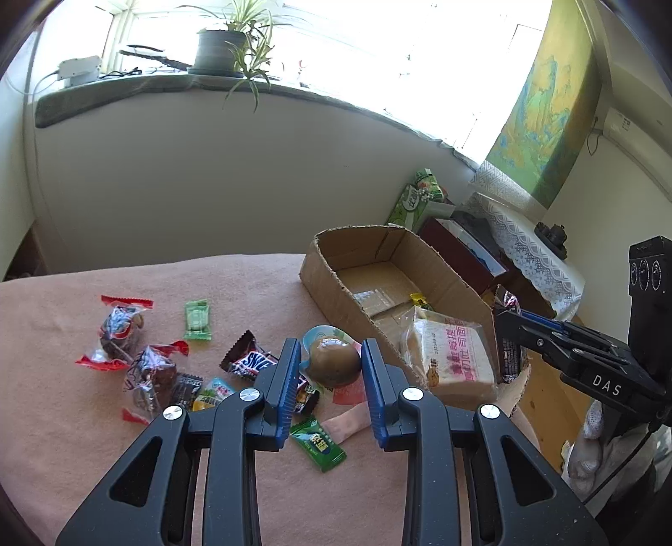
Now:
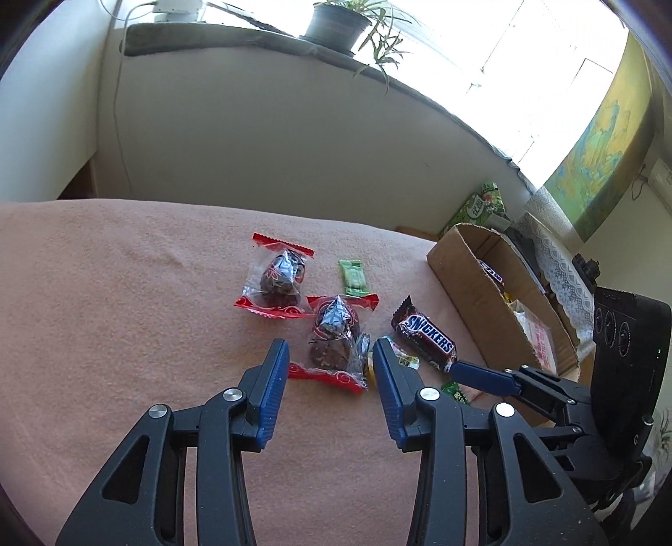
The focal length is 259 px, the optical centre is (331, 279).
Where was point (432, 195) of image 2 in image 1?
[360, 197]
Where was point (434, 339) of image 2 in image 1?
hidden
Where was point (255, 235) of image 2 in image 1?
[102, 297]
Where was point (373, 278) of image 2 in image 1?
[220, 315]
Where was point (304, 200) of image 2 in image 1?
[224, 230]
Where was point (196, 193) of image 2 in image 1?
[124, 244]
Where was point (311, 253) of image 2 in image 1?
[149, 303]
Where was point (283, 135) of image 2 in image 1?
[186, 171]
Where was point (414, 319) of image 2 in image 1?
[252, 356]
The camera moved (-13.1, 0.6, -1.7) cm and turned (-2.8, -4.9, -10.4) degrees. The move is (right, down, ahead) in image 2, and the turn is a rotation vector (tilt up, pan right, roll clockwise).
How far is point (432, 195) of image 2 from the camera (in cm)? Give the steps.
Match in image 1: (360, 197)
Lens distortion: too large to triangulate
Depth by eye ~ 80.2 cm
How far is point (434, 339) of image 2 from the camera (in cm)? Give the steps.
Match in image 1: hidden, so can't triangulate
Depth by eye ~ 20.9 cm
